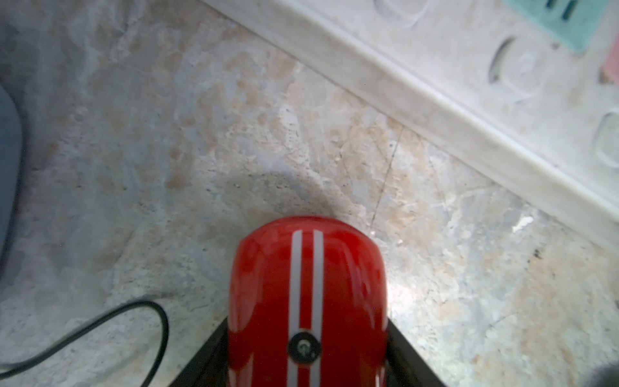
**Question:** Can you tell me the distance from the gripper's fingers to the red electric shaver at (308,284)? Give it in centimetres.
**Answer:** 4.0

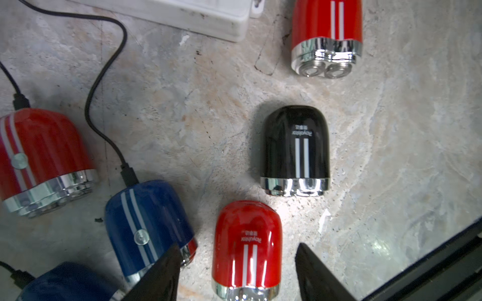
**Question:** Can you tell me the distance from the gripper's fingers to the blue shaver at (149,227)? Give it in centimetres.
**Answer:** 6.7

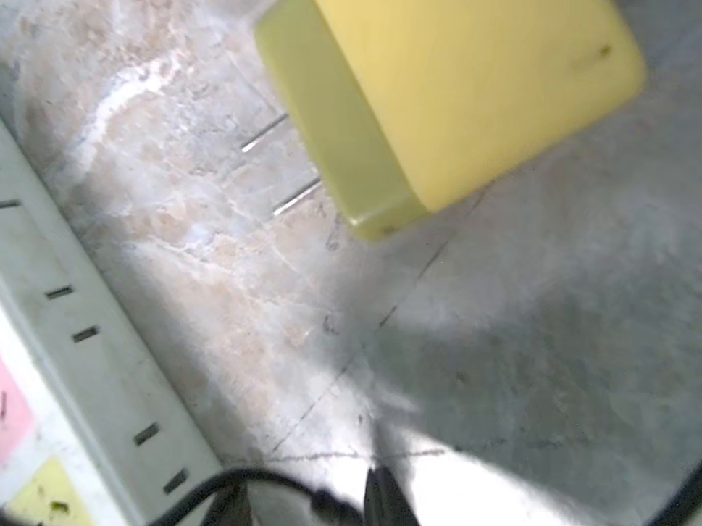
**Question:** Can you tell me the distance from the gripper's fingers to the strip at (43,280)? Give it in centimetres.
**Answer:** 8.3

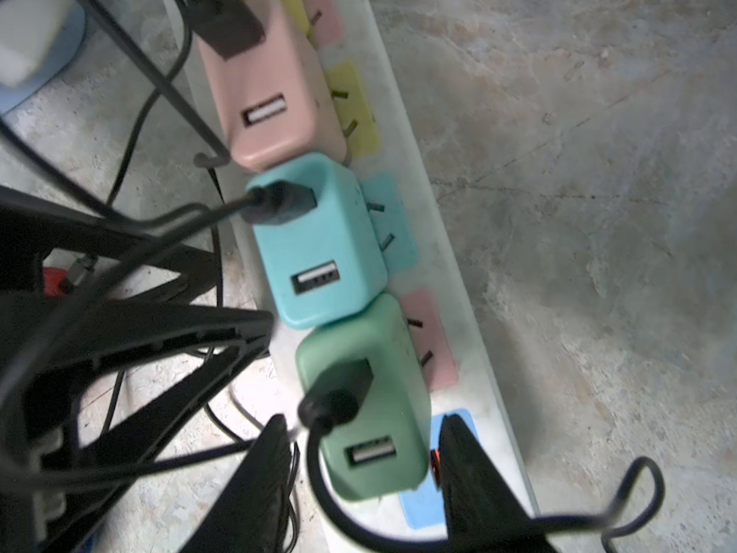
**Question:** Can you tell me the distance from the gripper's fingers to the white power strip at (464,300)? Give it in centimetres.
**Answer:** 6.1

